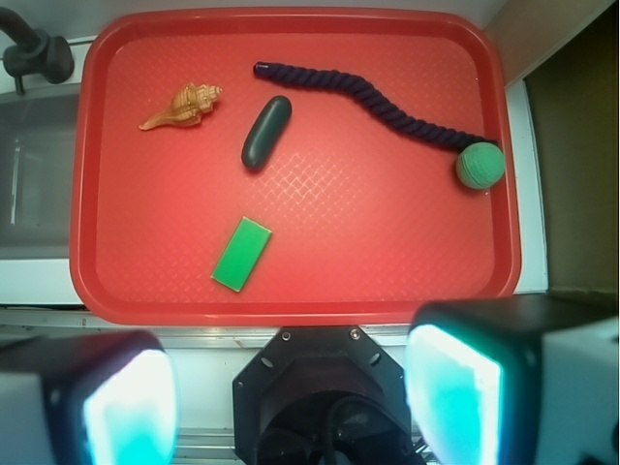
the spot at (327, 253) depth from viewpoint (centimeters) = 29.1
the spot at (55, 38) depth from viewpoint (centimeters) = 28.7
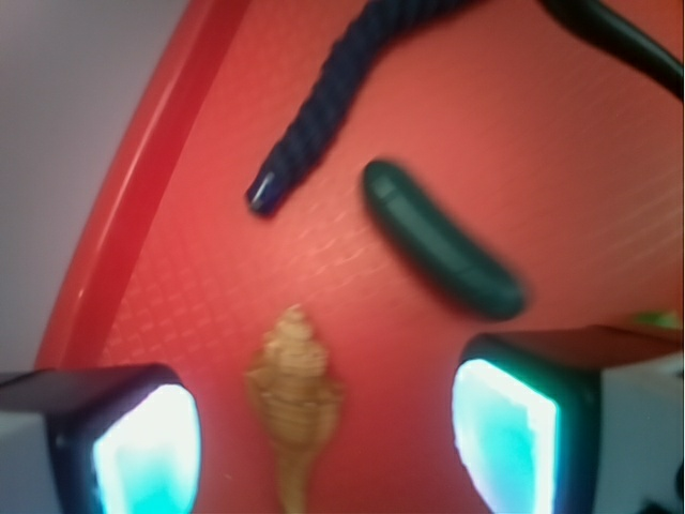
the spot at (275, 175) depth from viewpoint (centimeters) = 13.8
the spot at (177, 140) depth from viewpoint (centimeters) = 14.9
